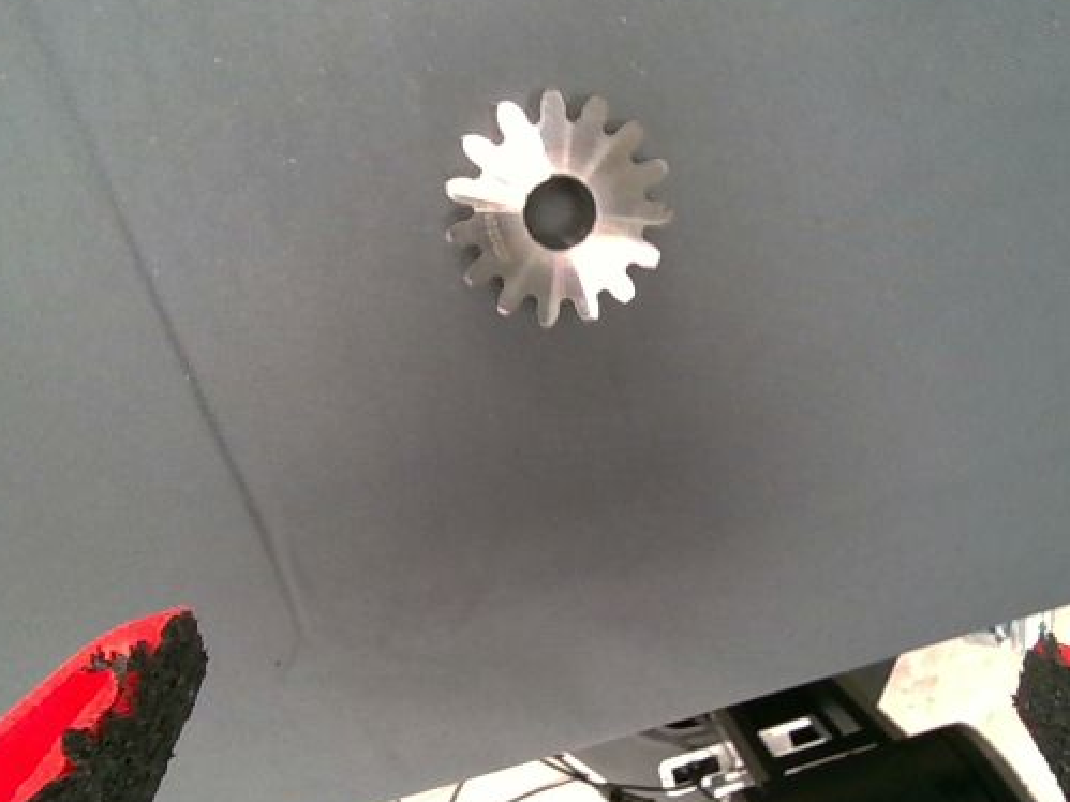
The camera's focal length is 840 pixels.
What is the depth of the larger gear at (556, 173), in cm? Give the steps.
Actual size ~ 4.6 cm
Edge pixels: (553, 90), (563, 302)
Size in pixels = sqrt((563 - 553)**2 + (302 - 90)**2) = 212 px
Depth = focal length * actual size / size in pixels = 840 * 4.6 / 212 = 18.2 cm
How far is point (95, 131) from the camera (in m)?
0.200
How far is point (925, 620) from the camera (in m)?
0.285
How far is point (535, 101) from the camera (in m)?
0.209
